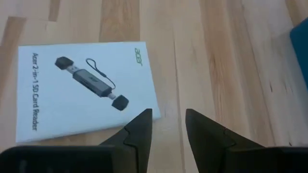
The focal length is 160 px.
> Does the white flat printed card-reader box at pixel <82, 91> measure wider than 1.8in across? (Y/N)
Y
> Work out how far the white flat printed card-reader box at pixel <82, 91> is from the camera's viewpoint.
141mm
